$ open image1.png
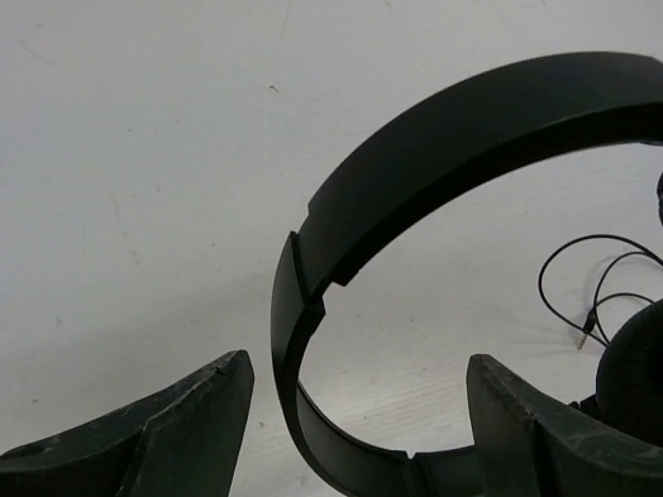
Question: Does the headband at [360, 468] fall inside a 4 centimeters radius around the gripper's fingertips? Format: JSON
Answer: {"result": false}

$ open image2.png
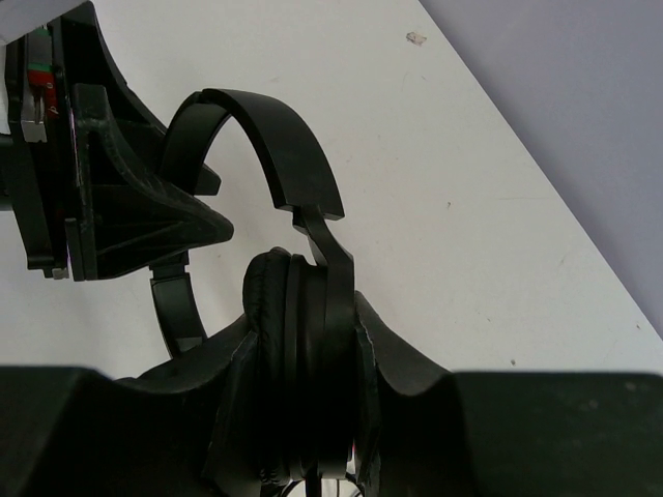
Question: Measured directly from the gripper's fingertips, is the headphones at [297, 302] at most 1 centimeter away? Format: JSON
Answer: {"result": false}

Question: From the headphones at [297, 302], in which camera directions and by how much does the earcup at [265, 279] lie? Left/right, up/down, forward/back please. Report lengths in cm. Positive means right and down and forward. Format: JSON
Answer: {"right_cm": -1.0, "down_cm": -0.7, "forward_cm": 0.4}

